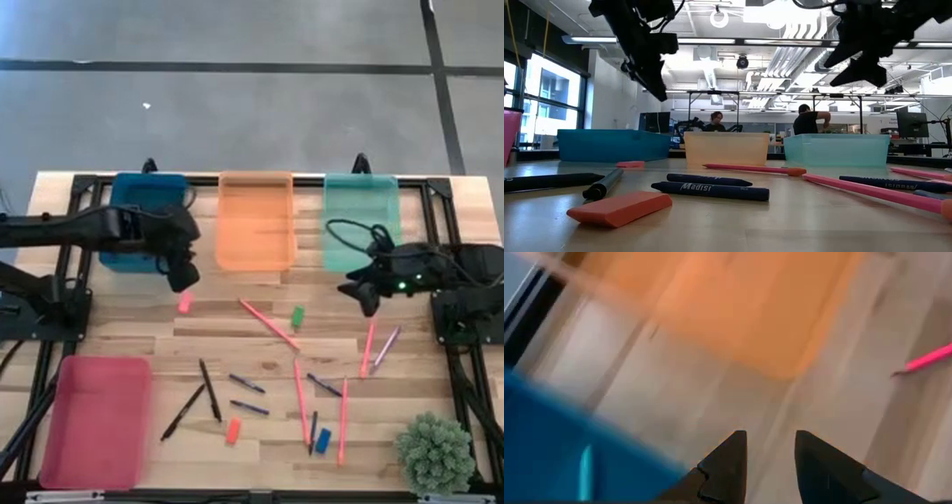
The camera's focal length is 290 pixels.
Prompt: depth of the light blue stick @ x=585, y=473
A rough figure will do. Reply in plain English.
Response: Somewhere near 0.24 m.

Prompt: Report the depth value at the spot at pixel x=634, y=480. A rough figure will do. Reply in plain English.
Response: 0.24 m, roughly.

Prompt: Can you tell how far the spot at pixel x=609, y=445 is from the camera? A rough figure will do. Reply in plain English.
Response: Somewhere near 0.25 m.

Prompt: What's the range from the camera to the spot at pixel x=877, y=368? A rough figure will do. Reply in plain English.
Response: Close to 0.24 m.

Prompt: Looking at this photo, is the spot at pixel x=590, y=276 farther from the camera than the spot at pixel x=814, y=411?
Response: Yep.

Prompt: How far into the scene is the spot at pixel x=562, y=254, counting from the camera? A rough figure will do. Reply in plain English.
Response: Maybe 0.29 m.

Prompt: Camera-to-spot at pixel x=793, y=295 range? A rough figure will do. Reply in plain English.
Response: The spot at pixel x=793, y=295 sits about 0.26 m away.

